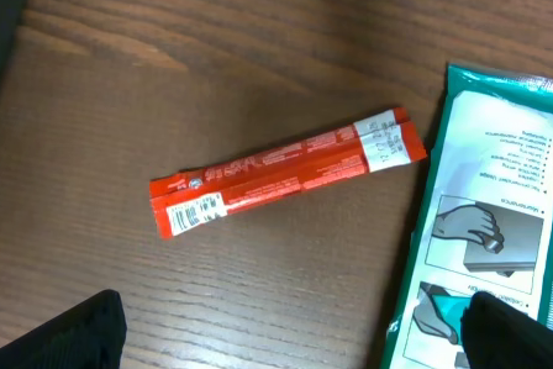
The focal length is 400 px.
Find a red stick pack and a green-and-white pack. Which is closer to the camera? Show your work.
Red stick pack: pixel (377, 145), depth ≈ 22.9 cm
Green-and-white pack: pixel (549, 226), depth ≈ 19.9 cm
Comparison: 19.9 < 22.9
Closer: green-and-white pack
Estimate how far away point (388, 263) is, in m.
0.233
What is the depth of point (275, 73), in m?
0.243
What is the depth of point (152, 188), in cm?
23.2
